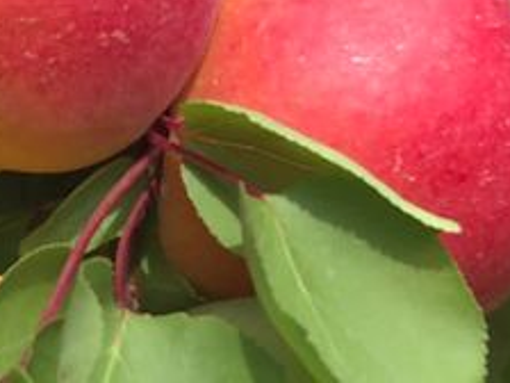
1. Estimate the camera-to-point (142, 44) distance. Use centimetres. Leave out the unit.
42.6
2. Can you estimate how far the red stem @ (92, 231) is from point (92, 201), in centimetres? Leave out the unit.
1.0
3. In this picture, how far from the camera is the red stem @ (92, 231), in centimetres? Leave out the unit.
43.2
